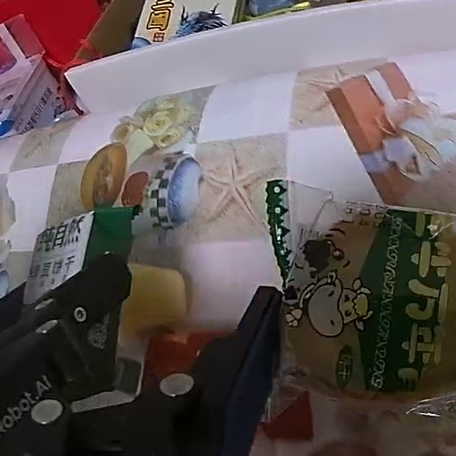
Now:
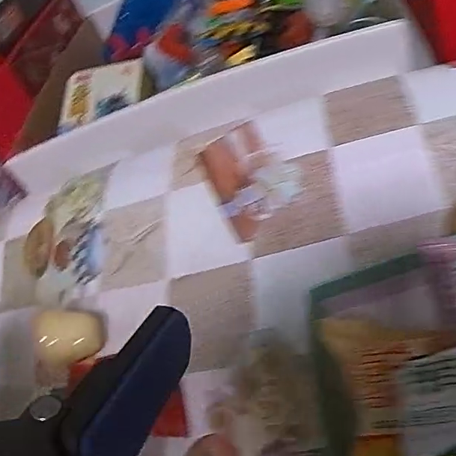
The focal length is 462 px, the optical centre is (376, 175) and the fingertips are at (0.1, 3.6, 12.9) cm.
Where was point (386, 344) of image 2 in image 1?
out of view
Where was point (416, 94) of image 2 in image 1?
out of view
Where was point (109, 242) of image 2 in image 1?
[204, 182]
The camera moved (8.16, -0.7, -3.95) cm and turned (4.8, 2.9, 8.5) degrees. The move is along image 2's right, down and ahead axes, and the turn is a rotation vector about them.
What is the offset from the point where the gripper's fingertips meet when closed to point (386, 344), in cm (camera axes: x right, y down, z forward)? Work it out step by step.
Same point in image 1: out of view, so can't triangulate
Depth ≈ 18.1 cm
Right of the camera ≈ 0.4 cm
Down from the camera ≈ 7.0 cm
Offset = (right, down, depth) - fingertips = (0.4, 7.0, 18.1) - (0.1, 3.6, 12.9) = (0.3, 3.4, 5.2) cm
Between the fingers? no
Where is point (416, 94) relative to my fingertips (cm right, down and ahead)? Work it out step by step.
Same point in image 1: out of view, so can't triangulate
Depth ≈ 32.0 cm
Right of the camera = (x - centre x) × depth / focal length = (416 - 376) × 32.0 / 462 = 2.8 cm
Down from the camera = (y - centre y) × depth / focal length = (94 - 175) × 32.0 / 462 = -5.6 cm
Offset = (right, down, depth) - fingertips = (2.8, -5.6, 32.0) - (0.1, 3.6, 12.9) = (2.7, -9.2, 19.1) cm
Between the fingers? no
